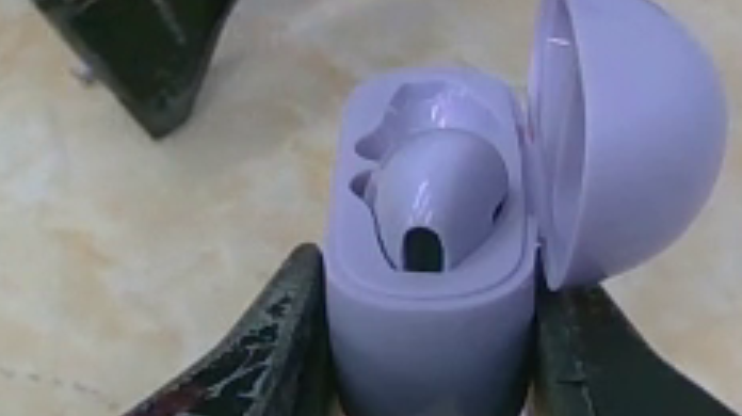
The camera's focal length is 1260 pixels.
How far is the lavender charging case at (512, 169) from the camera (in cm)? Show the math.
Actual size: about 4.8 cm
Endpoints: (336, 371), (654, 7)
Apparent size = sqrt((654 - 336)^2 + (371 - 7)^2) = 483 px
Depth = focal length * actual size / apparent size = 1260 * 4.8 / 483 = 12.5 cm
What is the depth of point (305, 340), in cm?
11.6
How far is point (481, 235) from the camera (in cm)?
12.0
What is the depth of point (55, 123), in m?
0.368
